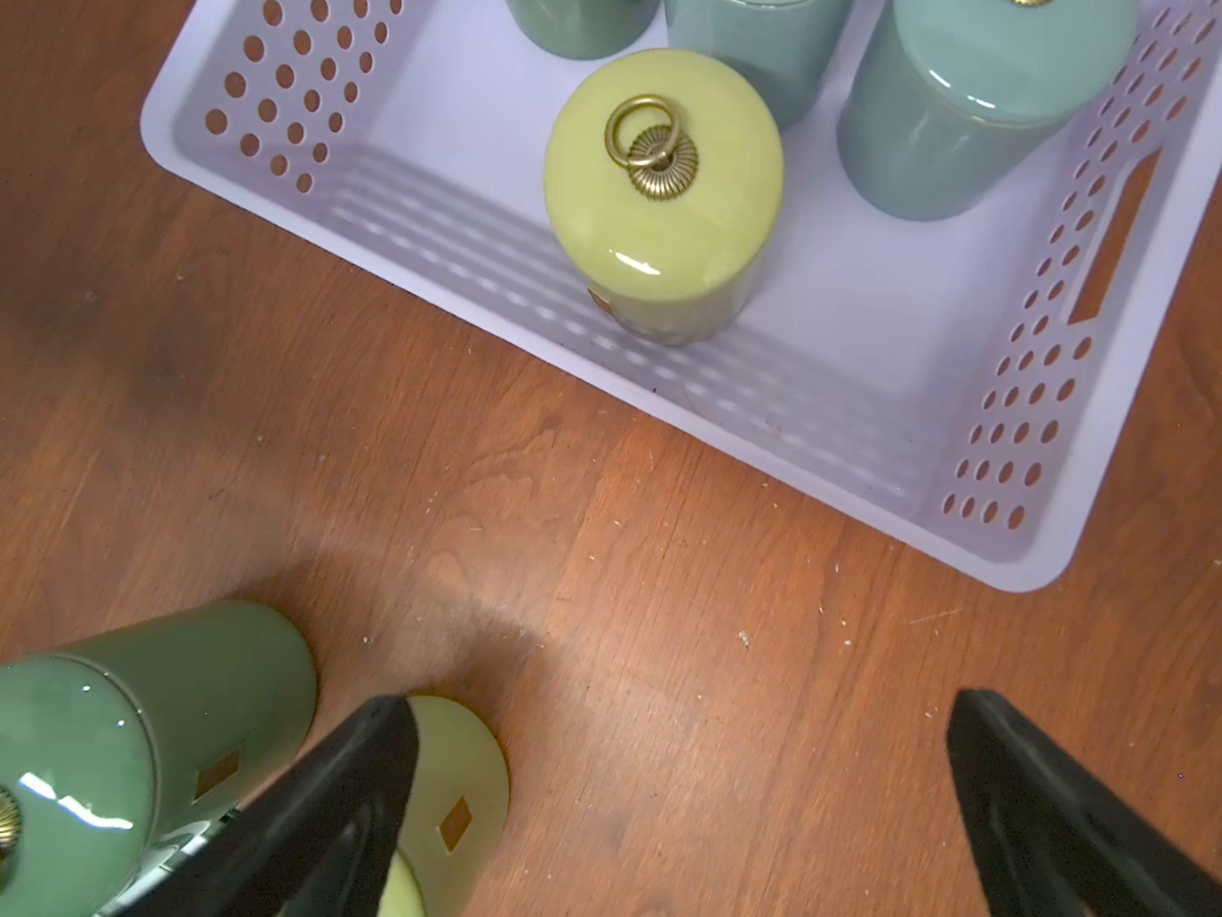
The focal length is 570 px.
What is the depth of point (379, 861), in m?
0.087
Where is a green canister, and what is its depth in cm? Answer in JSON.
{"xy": [98, 749], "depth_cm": 17.2}
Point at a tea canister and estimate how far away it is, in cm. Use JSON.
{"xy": [1006, 30], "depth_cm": 17.9}
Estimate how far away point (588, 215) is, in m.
0.177
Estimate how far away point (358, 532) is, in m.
0.261
